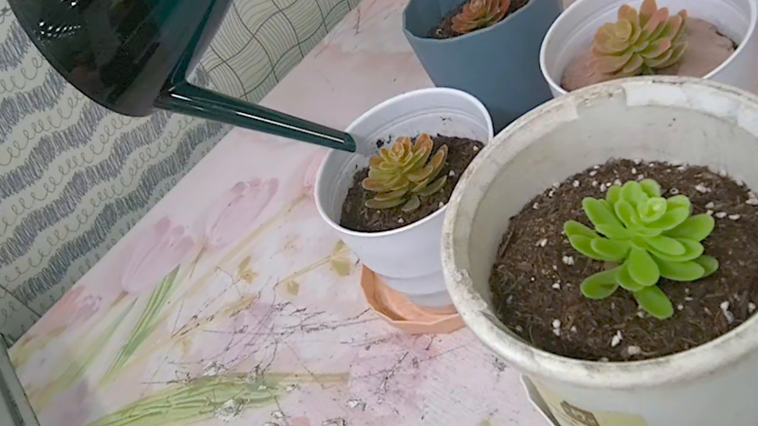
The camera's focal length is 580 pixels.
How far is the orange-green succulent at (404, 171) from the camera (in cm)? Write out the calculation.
Real span ≈ 4.8 cm
Opposite edges: (401, 208), (408, 137)
Span in pixels = √((408 − 401)² + (208 − 137)²) = 71 px
Depth = focal length × real span ÷ span in pixels = 580 × 4.8 ÷ 71 = 39.2 cm
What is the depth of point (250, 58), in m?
0.861
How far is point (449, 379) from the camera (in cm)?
40.9
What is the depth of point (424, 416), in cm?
40.0
